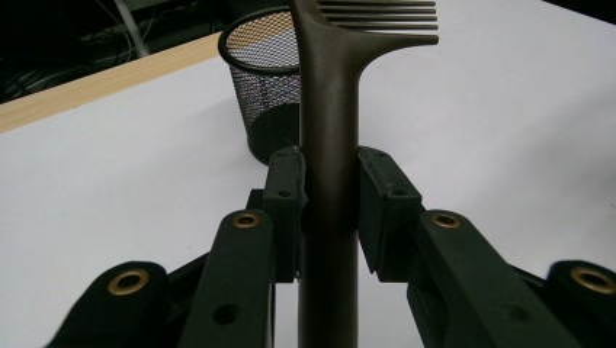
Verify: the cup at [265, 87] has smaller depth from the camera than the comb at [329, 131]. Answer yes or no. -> no
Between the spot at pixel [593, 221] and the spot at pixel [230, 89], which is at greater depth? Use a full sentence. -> Out of the spot at pixel [593, 221] and the spot at pixel [230, 89], the one further from the camera is the spot at pixel [230, 89].
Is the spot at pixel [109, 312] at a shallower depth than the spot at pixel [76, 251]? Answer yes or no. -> yes
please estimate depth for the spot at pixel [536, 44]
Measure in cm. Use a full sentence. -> The z-distance from the camera to the spot at pixel [536, 44] is 37 centimeters.
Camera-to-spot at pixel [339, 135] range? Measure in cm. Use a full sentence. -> Seen from the camera, the spot at pixel [339, 135] lies at a depth of 9 centimeters.
